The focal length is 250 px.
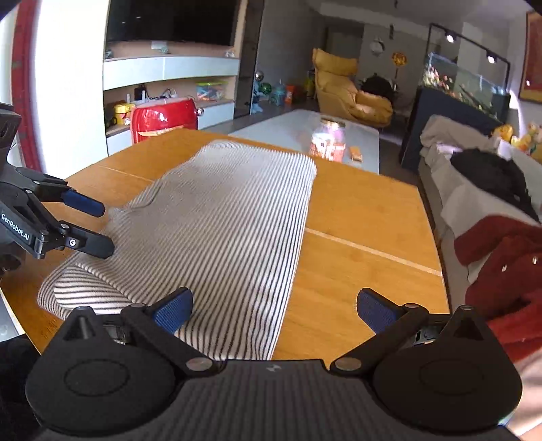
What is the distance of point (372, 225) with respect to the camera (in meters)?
0.326

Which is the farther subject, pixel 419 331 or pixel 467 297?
pixel 467 297

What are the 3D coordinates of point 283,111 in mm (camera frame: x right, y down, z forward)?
(140, -1838, 3626)

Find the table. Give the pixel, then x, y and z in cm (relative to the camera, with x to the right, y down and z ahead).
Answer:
[356,210], at (11.7, -2.8, 35.0)

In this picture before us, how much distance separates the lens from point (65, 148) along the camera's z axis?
111.3cm

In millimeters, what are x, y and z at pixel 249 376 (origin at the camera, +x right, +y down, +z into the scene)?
(-6, 33, 50)

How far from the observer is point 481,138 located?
5.212 ft

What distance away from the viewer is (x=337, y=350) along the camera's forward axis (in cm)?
17.6

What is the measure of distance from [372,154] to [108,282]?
42.77 inches

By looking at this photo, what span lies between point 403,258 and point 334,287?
0.369 ft

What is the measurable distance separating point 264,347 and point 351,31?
690.4 centimetres

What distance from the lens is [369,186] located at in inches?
16.77

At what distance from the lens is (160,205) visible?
253 millimetres

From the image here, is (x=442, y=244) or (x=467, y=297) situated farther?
(x=442, y=244)

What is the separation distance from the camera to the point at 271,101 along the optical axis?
399.7cm

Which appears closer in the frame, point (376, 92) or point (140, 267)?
point (140, 267)

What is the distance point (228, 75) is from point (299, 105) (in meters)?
2.308

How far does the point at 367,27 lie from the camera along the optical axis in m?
4.205
